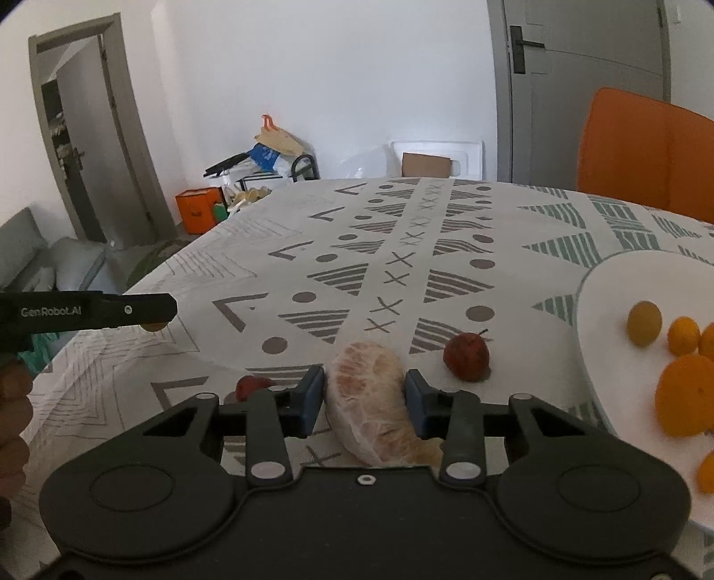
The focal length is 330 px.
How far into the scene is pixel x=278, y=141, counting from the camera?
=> About 167.6 centimetres
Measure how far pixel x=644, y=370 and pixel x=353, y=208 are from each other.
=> About 33.0 centimetres
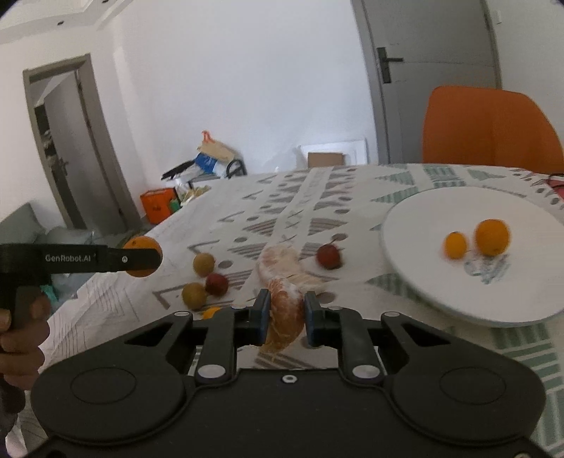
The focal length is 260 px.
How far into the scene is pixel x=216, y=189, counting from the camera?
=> About 58.1 centimetres
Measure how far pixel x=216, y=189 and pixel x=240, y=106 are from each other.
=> About 145.4 centimetres
